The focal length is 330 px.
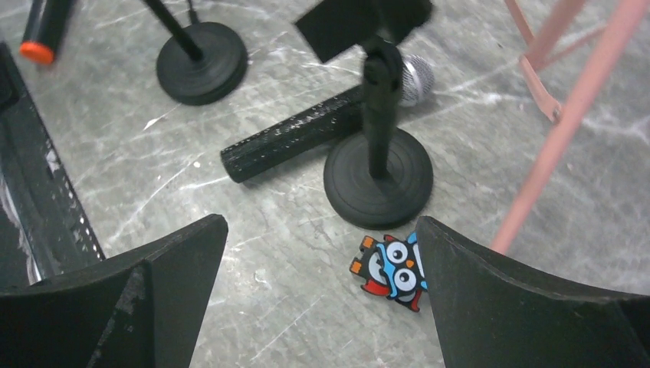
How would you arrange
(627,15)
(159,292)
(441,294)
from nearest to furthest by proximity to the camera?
(159,292)
(441,294)
(627,15)

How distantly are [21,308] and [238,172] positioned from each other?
28.3 cm

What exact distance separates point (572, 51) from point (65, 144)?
60.3 cm

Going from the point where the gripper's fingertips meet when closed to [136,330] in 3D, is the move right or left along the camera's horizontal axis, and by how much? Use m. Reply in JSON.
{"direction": "left", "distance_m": 0.045}

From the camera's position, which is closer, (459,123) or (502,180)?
(502,180)

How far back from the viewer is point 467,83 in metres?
0.36

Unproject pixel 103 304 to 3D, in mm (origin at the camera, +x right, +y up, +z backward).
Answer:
(-51, -27, -74)

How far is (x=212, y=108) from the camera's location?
1.298 ft

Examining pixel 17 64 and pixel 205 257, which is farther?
pixel 17 64

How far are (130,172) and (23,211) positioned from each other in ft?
0.43

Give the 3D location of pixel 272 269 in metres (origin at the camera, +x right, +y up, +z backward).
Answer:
(-0.058, -0.085, -0.327)

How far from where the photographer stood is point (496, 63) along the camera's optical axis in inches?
14.51

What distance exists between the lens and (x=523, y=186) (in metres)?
0.24

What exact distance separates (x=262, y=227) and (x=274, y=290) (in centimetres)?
6.4

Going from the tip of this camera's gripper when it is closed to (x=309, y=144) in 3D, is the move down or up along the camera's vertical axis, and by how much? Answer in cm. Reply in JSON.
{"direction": "up", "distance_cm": 5.7}

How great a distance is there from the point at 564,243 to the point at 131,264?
1.130 ft

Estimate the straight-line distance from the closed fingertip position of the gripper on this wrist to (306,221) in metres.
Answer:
0.19

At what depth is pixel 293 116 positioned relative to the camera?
339 mm

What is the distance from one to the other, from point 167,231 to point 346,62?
27.6 cm

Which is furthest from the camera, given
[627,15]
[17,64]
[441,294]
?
[17,64]

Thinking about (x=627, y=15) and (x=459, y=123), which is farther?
(x=459, y=123)

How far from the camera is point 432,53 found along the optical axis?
382 millimetres

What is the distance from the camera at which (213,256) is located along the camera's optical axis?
0.14 metres

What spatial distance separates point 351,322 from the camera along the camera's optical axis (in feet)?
0.99

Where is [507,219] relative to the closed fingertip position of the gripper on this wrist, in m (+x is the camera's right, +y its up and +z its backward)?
(0.143, -0.010, -0.107)

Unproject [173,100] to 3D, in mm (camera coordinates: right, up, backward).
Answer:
(-193, 101, -406)

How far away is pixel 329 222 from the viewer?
0.34m
